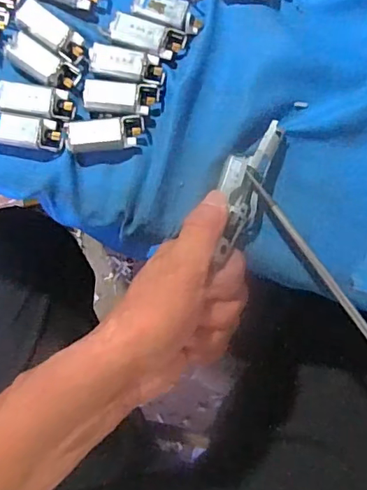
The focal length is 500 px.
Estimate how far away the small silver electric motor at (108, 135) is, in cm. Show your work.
Opposite edges: (65, 138), (143, 131)
True size ≈ 4.9 cm
Size in pixels = √((143 − 65)² + (138 − 131)²) = 78 px
Depth = focal length × true size / size in pixels = 500 × 4.9 / 78 = 31.4 cm
